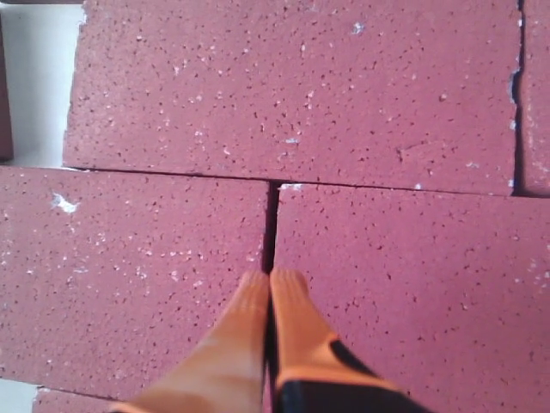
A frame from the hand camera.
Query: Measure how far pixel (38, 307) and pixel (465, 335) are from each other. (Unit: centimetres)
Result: Looks like 22.5 centimetres.
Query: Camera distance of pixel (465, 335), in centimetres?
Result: It's 19.5 centimetres away.
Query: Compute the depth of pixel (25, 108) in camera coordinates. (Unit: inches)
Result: Its depth is about 10.2 inches.
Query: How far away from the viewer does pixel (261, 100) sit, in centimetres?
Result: Depth: 22.7 centimetres.
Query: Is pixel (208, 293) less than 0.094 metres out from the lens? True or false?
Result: false
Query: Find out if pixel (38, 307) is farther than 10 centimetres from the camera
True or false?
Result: true
